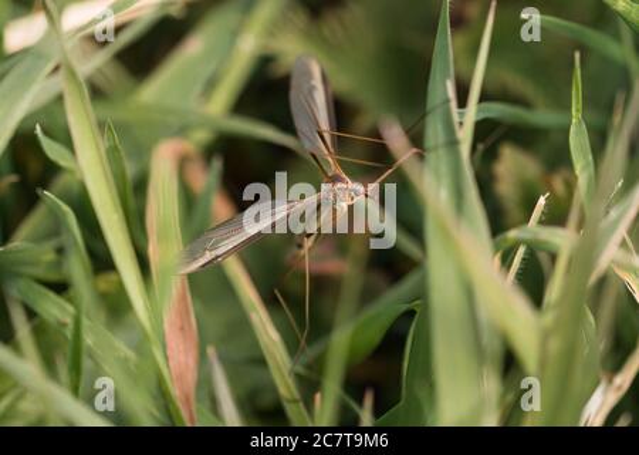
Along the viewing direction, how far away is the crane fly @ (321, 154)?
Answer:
Approx. 20.9 centimeters
